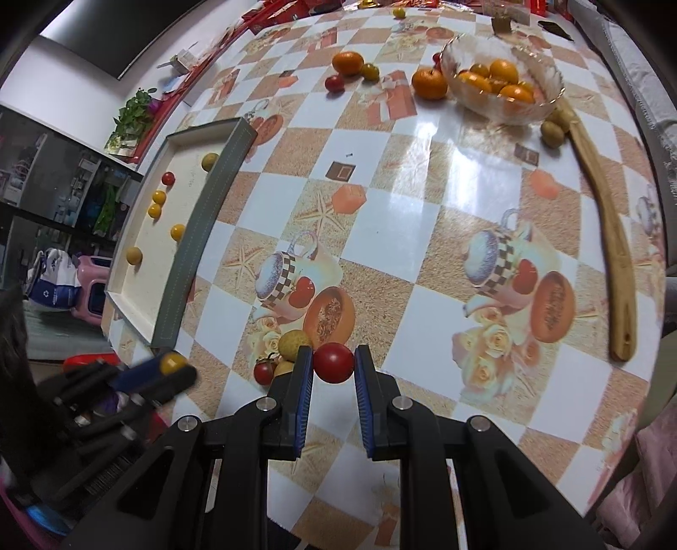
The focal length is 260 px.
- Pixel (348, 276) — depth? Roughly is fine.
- 20 centimetres from the camera.
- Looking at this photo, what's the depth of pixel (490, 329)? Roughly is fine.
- About 16 centimetres from the camera.
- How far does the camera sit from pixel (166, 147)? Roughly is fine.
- I'd say 34 centimetres.
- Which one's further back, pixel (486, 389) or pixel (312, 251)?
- The farther one is pixel (312, 251).
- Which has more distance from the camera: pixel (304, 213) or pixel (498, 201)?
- It's pixel (304, 213).
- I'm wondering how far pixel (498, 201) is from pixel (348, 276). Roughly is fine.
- It comes to 14 centimetres.
